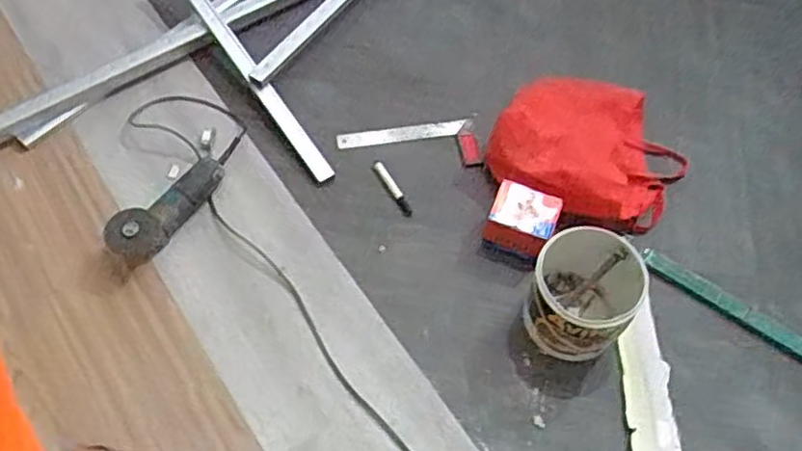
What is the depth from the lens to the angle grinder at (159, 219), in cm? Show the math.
Edges: (106, 247), (224, 171)
Actual size parallel to the image plane ≈ 27.7 cm
Apparent size = √((224 - 106)² + (247 - 171)²) = 140 px
Focal length ≈ 700 px
Distance from the camera = focal length × actual size / apparent size = 700 × 27.7 / 140 = 138.5 cm
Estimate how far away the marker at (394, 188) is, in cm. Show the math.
Edges: (374, 161), (411, 215)
Actual size parallel to the image plane ≈ 13.6 cm
Apparent size = √((411 - 374)² + (215 - 161)²) = 65 px
Distance from the camera = focal length × actual size / apparent size = 700 × 13.6 / 65 = 146.5 cm
